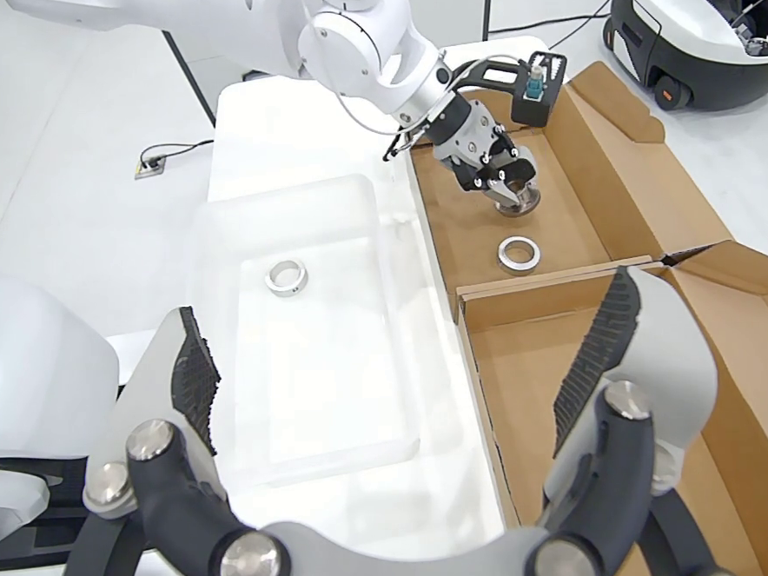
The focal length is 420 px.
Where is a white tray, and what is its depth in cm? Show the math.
Position in the image: (315, 381)
Edge pixels: (271, 192), (323, 475)
Span in pixels = √((323 − 271)² + (475 − 192)²) = 288 px
Actual span ≈ 30.9 cm
Depth = focal length × actual span / span in pixels = 420 × 30.9 / 288 = 45.1 cm
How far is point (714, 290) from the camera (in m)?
0.435
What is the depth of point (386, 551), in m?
0.360
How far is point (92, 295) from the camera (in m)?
1.350
